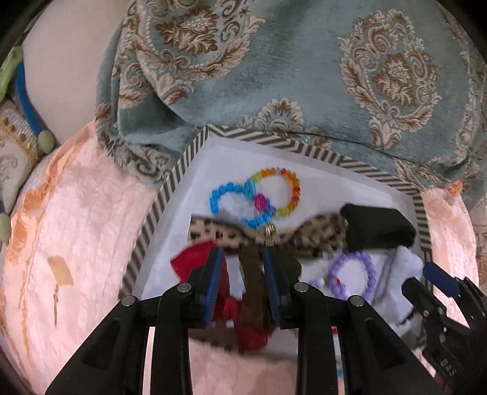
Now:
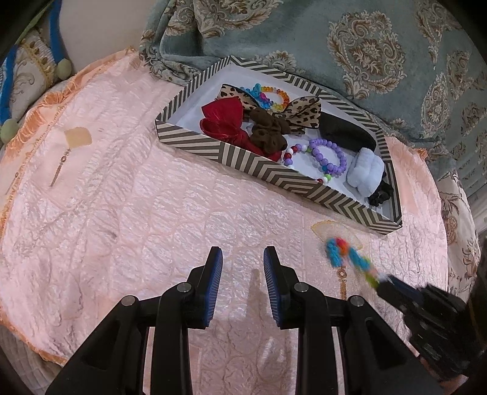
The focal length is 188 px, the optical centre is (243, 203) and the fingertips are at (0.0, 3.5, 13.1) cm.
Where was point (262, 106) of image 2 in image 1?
[260, 223]
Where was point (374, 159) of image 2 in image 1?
[412, 270]
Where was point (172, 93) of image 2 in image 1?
[139, 213]
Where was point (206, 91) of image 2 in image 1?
[182, 199]
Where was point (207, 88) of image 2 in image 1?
[182, 195]
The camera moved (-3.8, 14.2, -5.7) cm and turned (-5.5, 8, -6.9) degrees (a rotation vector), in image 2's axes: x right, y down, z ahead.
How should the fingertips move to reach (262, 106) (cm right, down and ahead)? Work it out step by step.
In image 1: (260, 223)
Lens distortion: too large to triangulate
Depth by eye: about 24.7 cm
Right of the camera: about 2.8 cm
Down from the camera: about -14.3 cm
From the fingertips = (right, down, depth) - fingertips = (2.8, -14.3, 24.7) - (0.0, 3.5, 13.1) = (2.8, -17.8, 11.6) cm
Is that point where the fingertips would close? no
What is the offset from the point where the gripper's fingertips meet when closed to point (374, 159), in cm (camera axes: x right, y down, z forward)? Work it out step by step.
In image 1: (412, 270)
Lens distortion: too large to triangulate
Depth by eye: about 22.1 cm
Right of the camera: about 19.1 cm
Down from the camera: about -6.4 cm
From the fingertips = (right, down, depth) - fingertips = (19.1, -6.4, 22.1) - (0.0, 3.5, 13.1) = (19.1, -9.9, 9.0) cm
Is that point where the fingertips would close? no
